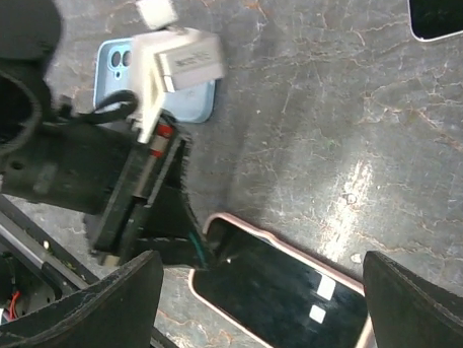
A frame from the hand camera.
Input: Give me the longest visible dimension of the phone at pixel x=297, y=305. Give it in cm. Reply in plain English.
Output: Estimated 13.1 cm.
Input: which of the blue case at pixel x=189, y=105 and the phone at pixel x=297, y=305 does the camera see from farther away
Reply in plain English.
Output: That's the blue case.
